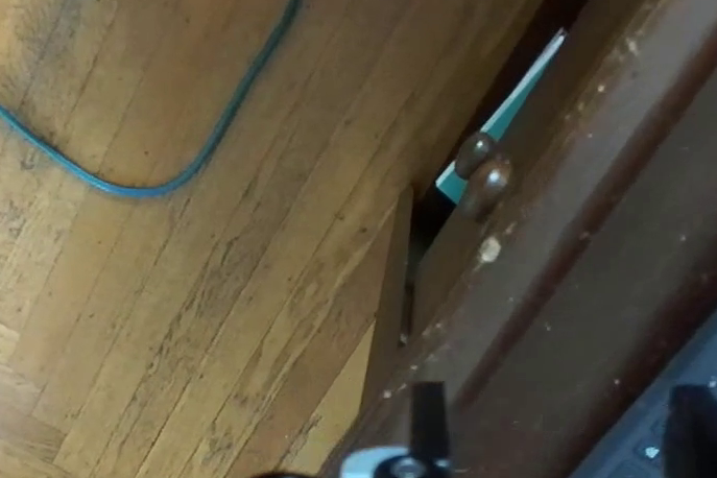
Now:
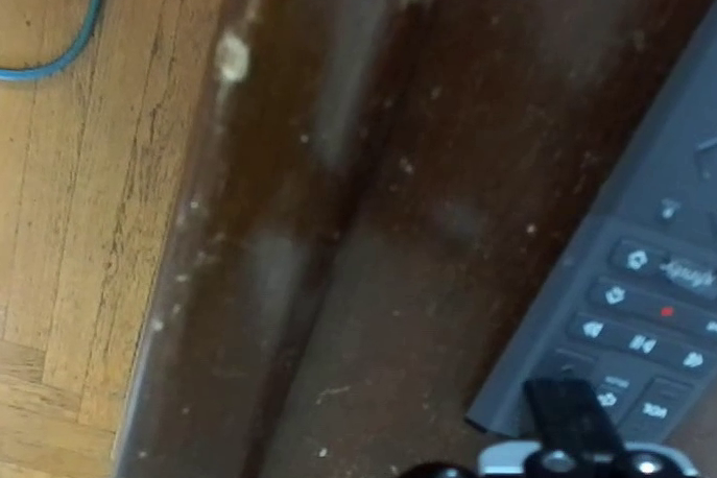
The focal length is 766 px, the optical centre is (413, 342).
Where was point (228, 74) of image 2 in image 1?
[484, 258]
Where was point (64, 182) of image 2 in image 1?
[133, 286]
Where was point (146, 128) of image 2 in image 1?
[219, 255]
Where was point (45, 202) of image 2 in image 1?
[111, 300]
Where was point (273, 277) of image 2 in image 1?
[460, 378]
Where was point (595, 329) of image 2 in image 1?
[653, 452]
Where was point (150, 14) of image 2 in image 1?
[250, 165]
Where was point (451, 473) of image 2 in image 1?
on the gripper
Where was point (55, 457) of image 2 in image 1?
out of view
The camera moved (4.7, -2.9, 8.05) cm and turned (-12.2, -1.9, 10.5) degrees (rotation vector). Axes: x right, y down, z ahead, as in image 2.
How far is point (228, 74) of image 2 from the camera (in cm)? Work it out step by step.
In image 1: (484, 258)
Lens distortion: small
With the camera's turn undone = (484, 258) rotated by (12.2, 1.9, -10.5) degrees = (481, 72)
Disparity in x = 481 - 228 = 253 px
Pixels from centre = 481 - 413 = 68 px
Depth = (focal length * move right - pixels from centre * move ahead) / disparity = (766 * 4.7 - 68 * 8.05) / 253 = (3600.2 - 547.4) / 253 = 3052.8 / 253 = 12.1 cm
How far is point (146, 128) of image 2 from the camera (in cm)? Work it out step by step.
In image 1: (219, 255)
Lens distortion: small
With the camera's turn undone = (219, 255) rotated by (12.2, 1.9, -10.5) degrees = (210, 122)
Disparity in x = 210 - 146 = 64 px
Pixels from centre = 210 - 413 = -203 px
Depth = (focal length * move right - pixels from centre * move ahead) / disparity = (766 * 4.7 - (-203) * 8.05) / 64 = (3600.2 - (-1634.15)) / 64 = 5234.35 / 64 = 81.8 cm
